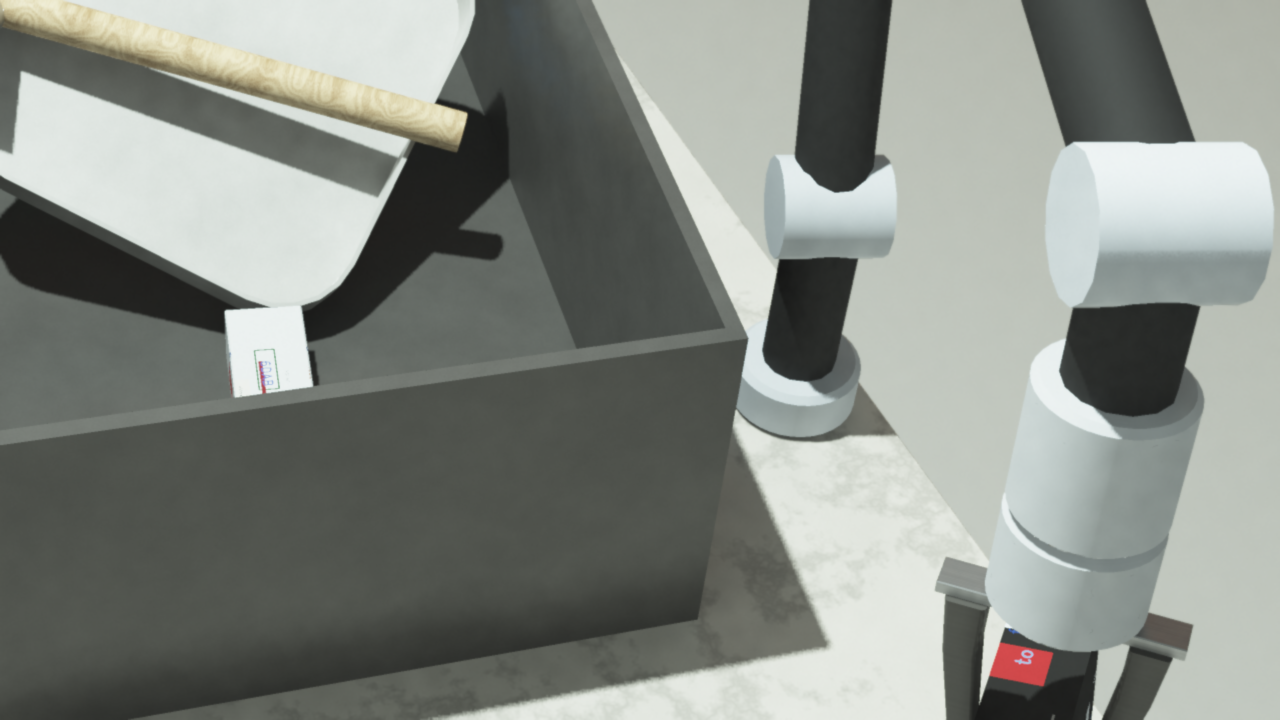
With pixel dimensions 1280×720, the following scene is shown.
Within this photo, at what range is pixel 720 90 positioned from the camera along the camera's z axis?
3.200 metres

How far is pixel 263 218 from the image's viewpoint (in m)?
1.472

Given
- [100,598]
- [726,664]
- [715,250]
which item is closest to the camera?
[100,598]

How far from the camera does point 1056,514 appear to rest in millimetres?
907

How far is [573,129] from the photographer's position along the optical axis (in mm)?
1411

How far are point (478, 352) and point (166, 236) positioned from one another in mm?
202

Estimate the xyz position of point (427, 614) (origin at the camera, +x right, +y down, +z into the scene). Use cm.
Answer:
(-11.2, 13.4, 126.1)

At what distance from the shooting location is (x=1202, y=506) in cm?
273.9

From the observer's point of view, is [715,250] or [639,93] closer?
[715,250]

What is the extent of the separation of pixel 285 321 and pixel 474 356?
0.396ft

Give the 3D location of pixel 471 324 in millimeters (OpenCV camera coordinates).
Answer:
(-105, -22, 1482)

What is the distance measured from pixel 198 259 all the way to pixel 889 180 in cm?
42.8

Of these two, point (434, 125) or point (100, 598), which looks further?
point (434, 125)

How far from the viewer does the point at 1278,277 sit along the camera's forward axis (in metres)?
3.039

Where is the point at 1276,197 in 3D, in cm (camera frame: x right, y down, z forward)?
(84.0, -21.5, 315.4)

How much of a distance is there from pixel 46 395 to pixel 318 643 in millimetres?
268

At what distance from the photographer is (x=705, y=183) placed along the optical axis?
5.265 ft

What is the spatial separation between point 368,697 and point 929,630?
31.7 cm

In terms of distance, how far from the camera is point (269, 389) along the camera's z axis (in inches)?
54.03

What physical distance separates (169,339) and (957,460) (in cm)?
146.5

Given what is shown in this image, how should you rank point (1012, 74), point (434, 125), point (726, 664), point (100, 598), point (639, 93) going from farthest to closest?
point (1012, 74), point (639, 93), point (434, 125), point (726, 664), point (100, 598)

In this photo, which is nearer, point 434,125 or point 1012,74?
point 434,125

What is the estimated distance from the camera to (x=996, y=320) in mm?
2929
